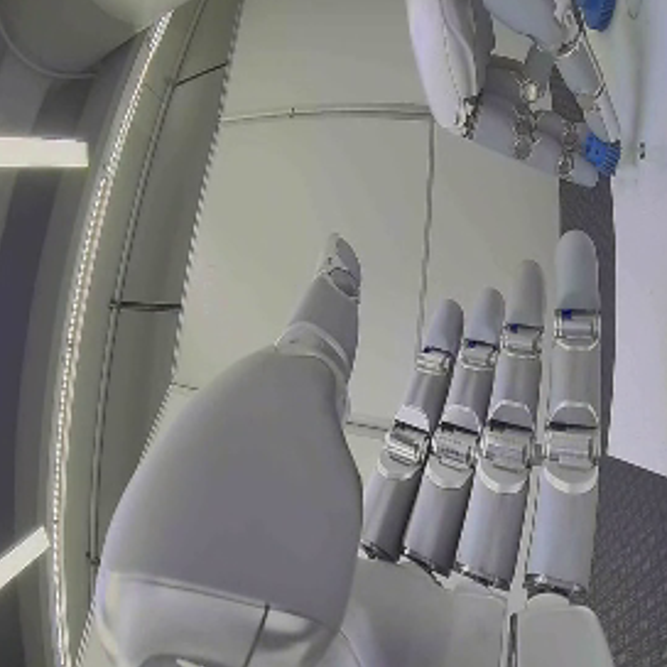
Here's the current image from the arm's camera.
camera-to-point at (x=533, y=221) distance	80 cm
depth to the point at (x=246, y=261)	102 cm
line length the point at (x=239, y=307) to the point at (x=246, y=261)	12 cm
which nearer the point at (x=114, y=315) vs the point at (x=410, y=177)	the point at (x=410, y=177)
spatial distance the point at (x=150, y=295) to the point at (x=410, y=177)	129 cm
